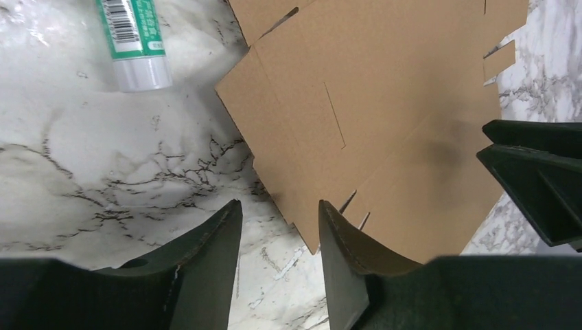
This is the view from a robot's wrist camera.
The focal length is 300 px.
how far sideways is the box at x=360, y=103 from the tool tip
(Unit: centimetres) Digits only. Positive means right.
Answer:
+5.4
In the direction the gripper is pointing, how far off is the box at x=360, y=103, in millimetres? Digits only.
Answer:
83
